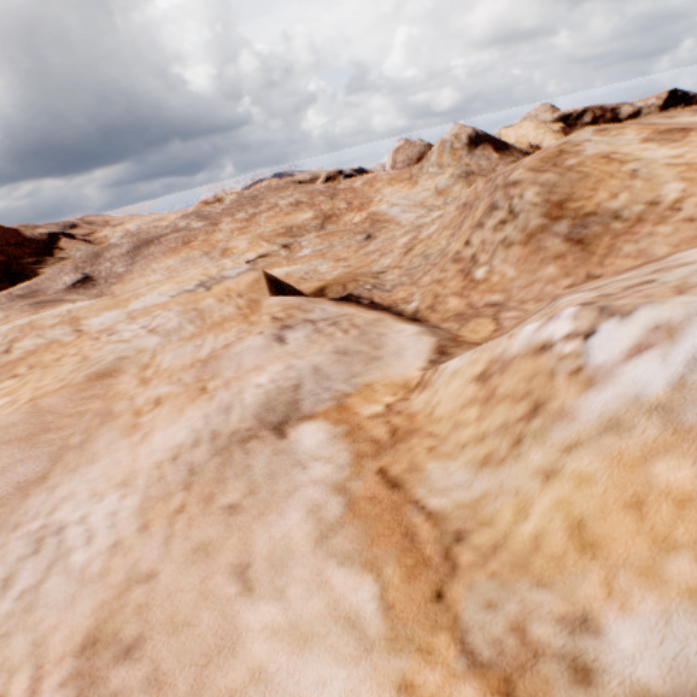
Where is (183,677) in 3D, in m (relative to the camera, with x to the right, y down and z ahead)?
(-0.84, 1.69, 2.26)

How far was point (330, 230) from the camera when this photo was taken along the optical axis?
18893 mm

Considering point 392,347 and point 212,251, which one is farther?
point 212,251

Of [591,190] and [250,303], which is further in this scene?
[250,303]

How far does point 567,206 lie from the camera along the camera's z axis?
19.9ft

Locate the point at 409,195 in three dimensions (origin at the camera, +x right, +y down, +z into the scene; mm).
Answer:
(2828, -7038, 21248)

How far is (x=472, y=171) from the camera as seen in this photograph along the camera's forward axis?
70.6 feet

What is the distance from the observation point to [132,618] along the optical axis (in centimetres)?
261

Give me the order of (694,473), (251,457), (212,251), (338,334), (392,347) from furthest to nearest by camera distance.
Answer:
(212,251)
(338,334)
(392,347)
(251,457)
(694,473)

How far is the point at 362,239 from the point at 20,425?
13172 mm

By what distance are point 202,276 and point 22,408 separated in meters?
4.41

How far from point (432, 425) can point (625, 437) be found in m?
1.53

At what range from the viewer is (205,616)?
8.35ft

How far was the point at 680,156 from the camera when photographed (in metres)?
5.88

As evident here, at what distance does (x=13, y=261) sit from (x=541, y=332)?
35068 mm

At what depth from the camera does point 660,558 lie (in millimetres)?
2012

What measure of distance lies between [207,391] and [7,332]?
236 inches

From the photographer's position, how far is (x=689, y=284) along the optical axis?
9.52ft

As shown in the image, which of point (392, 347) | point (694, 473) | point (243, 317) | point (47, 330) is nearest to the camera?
point (694, 473)

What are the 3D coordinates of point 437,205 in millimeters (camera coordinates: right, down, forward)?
(3825, -6084, 19616)

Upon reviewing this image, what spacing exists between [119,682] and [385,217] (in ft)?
59.7

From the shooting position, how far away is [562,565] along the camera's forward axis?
7.22ft

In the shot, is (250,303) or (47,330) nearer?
(250,303)
